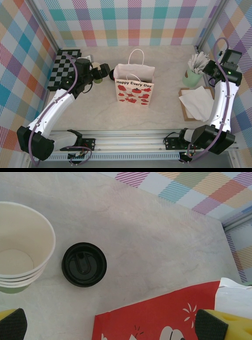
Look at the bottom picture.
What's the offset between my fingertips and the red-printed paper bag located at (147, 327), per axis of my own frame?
Right 4.5 cm, down 9.8 cm and forward 7.8 cm

